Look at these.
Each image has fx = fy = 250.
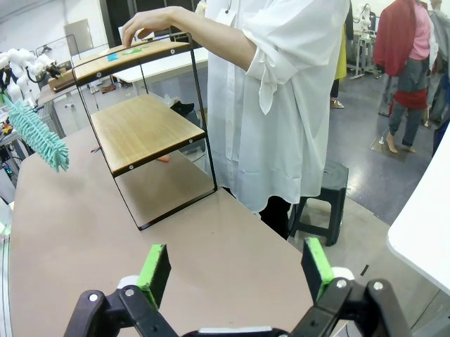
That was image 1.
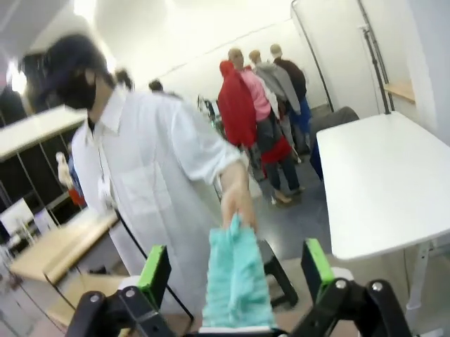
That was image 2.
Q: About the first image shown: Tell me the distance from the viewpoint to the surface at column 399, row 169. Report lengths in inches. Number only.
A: 72.2
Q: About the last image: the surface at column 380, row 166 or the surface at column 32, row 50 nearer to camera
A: surface at column 380, row 166
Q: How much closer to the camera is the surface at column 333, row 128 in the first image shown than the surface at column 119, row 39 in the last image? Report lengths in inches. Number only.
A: 85.0
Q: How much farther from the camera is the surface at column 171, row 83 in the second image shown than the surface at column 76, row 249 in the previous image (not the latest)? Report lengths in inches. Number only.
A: 182.7
